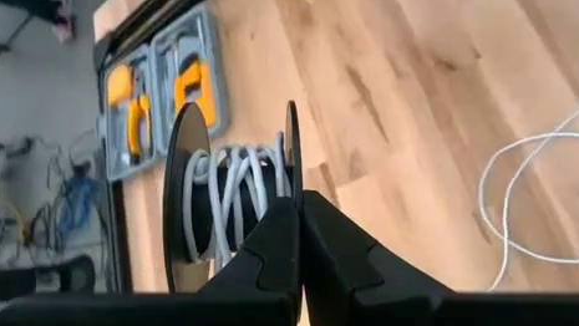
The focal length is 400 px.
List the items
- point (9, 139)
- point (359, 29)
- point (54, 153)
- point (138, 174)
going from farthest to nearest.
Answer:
point (9, 139), point (54, 153), point (138, 174), point (359, 29)

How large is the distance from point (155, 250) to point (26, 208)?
230.2 centimetres

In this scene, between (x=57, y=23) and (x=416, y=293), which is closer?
(x=416, y=293)

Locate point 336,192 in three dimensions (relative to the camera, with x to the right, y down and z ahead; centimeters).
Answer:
(4.9, 3.1, 43.4)

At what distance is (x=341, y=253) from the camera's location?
73 mm

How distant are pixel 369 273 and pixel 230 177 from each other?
7.0cm

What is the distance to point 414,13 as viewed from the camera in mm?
418

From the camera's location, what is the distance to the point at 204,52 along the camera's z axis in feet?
1.81

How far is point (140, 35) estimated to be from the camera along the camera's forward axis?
660 millimetres

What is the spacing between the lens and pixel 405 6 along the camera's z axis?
1.391 ft

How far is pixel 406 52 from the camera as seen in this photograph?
0.41 metres

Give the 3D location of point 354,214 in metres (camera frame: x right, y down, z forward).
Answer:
(0.065, 0.052, 0.419)

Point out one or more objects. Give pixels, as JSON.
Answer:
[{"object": "spooled cord", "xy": [237, 195]}]

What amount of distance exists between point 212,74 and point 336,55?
175 mm

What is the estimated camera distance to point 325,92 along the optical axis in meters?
0.46

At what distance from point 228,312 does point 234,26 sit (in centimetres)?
57.0

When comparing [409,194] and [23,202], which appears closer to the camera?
[409,194]

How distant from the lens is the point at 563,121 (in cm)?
33.4
